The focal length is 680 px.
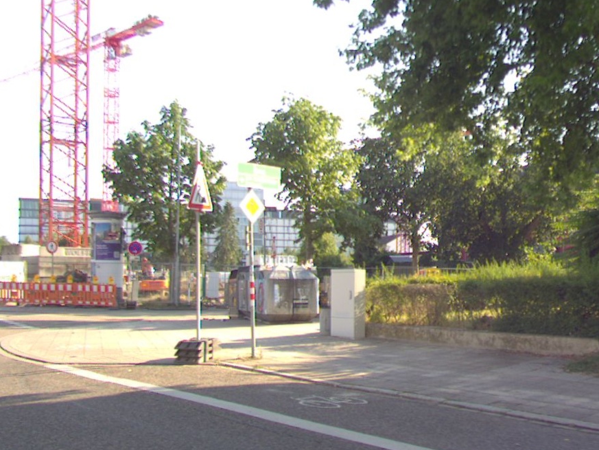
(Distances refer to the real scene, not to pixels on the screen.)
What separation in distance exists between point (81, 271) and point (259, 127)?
63.3 ft

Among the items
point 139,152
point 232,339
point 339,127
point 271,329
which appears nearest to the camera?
point 232,339

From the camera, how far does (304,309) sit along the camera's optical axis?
19345 millimetres

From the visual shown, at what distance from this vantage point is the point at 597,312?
1052 cm

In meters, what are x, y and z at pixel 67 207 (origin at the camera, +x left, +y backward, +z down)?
(12.67, -41.59, -0.86)

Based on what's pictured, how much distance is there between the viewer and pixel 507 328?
468 inches

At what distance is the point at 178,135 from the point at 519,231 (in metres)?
16.5

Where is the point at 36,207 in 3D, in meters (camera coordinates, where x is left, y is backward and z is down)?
(14.56, -42.51, -0.91)

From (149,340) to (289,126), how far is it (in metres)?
11.7

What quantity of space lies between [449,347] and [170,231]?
23901 millimetres

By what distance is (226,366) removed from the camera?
1113cm

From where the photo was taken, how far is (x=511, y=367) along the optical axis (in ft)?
33.1

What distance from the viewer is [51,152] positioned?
41190 millimetres

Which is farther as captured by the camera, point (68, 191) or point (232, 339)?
point (68, 191)

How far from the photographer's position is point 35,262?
132ft

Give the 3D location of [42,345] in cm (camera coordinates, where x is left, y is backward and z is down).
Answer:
(500, -1471, 235)

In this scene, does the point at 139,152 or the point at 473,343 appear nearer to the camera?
the point at 473,343

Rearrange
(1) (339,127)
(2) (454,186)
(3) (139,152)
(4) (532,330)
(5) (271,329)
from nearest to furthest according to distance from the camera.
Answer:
(4) (532,330), (5) (271,329), (1) (339,127), (2) (454,186), (3) (139,152)

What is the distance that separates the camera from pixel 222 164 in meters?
35.1

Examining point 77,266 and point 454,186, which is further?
point 77,266

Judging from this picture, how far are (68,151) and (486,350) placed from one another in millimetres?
35536

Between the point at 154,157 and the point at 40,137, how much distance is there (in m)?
12.7

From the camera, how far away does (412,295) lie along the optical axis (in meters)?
13.8
